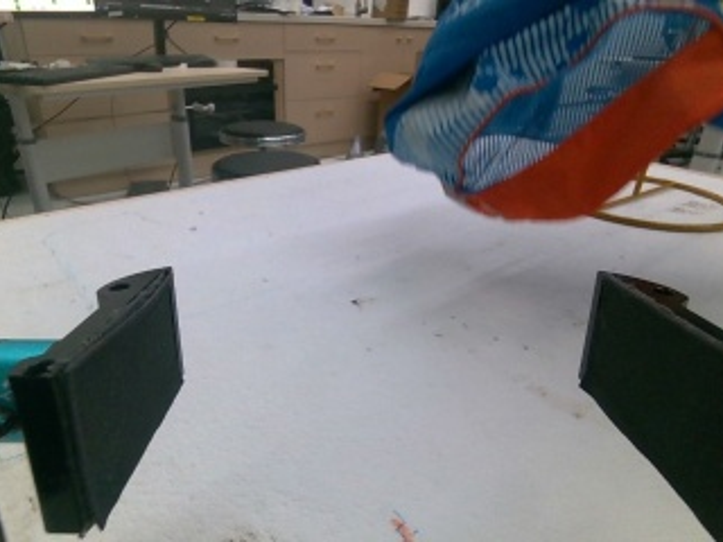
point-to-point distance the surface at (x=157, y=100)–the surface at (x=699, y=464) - 2.68 m
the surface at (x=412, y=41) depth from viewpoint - 3.35 m
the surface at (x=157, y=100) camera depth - 2.37 m
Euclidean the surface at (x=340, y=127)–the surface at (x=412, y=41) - 0.80 m
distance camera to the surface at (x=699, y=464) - 0.07 m
